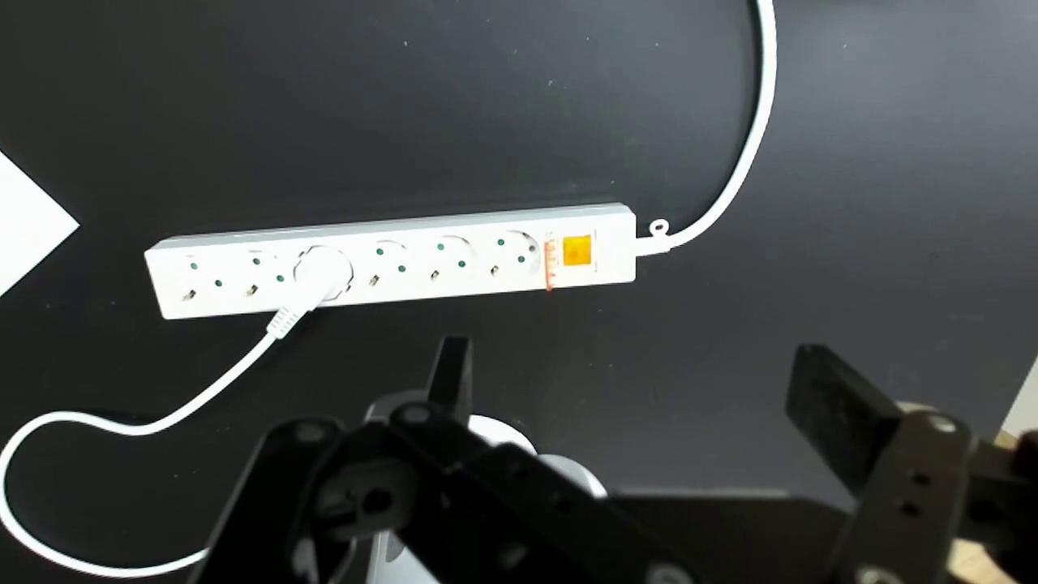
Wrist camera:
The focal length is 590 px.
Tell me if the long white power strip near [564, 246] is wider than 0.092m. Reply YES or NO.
NO
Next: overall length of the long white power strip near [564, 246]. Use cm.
32.2
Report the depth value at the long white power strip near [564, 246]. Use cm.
40.6
